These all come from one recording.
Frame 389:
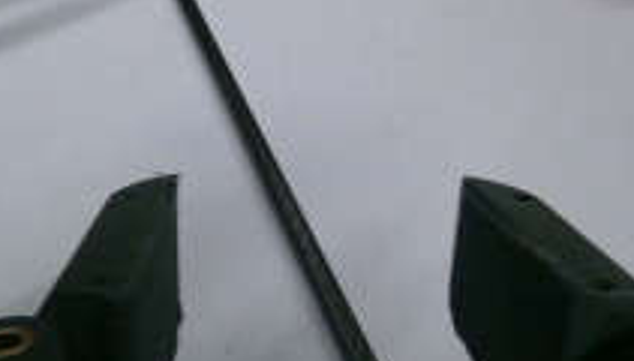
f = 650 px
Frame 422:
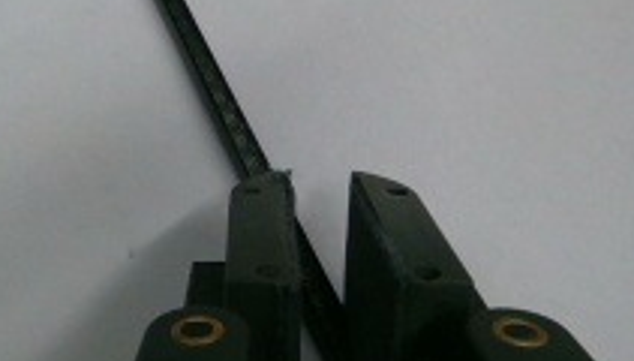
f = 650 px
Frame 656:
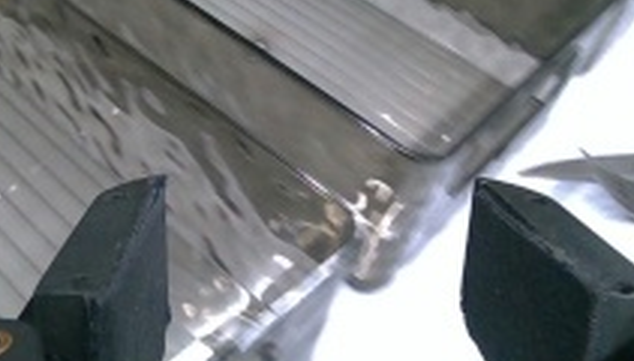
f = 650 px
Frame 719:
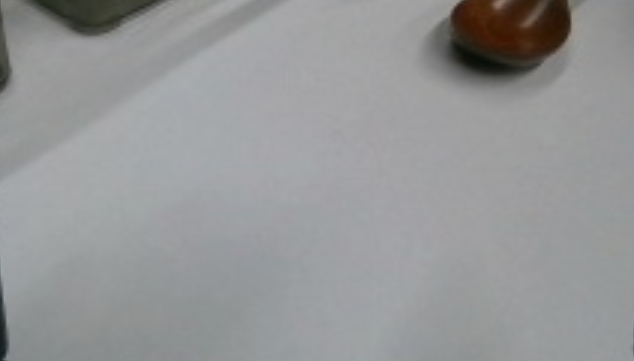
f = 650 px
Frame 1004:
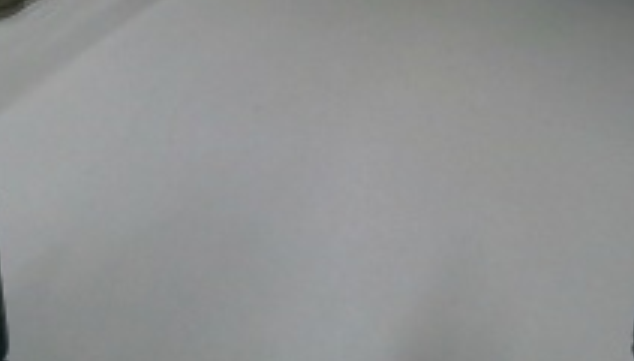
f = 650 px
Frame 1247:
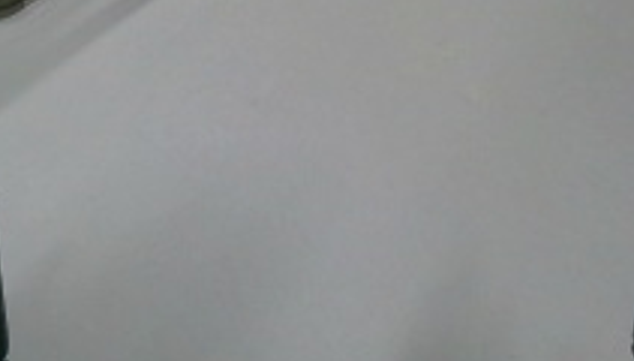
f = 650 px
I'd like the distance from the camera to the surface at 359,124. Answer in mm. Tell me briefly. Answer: The surface at 359,124 sits about 204 millimetres away.
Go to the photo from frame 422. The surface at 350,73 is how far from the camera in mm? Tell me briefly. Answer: Maybe 136 millimetres.
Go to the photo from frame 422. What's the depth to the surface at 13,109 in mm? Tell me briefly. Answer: 117 millimetres.
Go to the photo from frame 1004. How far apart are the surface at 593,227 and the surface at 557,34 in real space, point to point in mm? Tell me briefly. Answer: My estimate is 94 millimetres.
